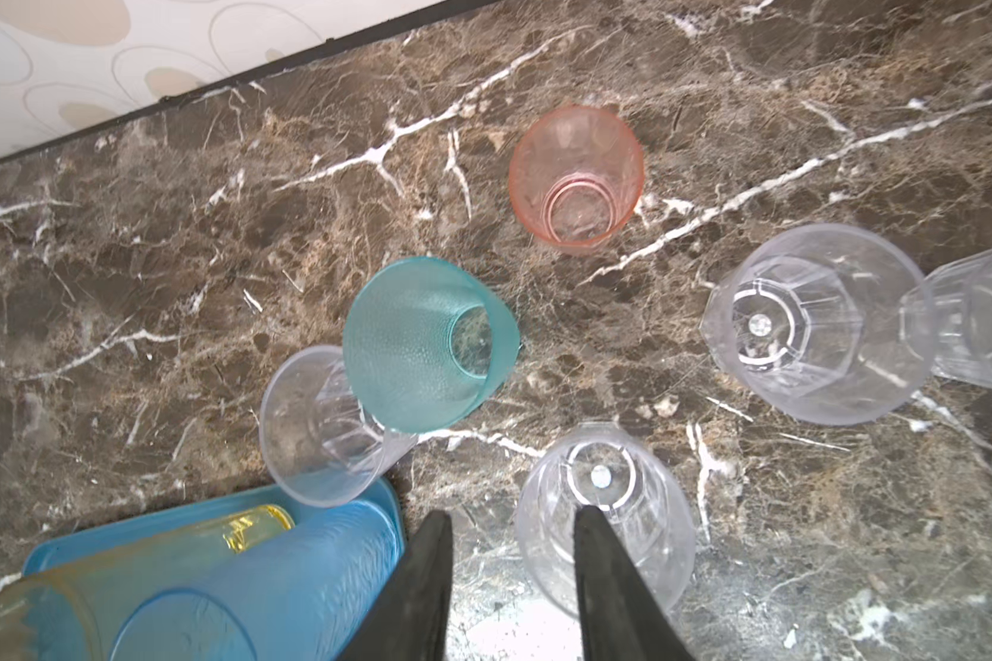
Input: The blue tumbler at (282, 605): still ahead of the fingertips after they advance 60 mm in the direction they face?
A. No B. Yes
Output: A
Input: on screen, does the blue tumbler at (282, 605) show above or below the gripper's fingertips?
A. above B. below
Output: B
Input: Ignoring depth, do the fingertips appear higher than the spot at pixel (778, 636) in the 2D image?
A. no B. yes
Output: B
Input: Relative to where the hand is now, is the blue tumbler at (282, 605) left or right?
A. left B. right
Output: A
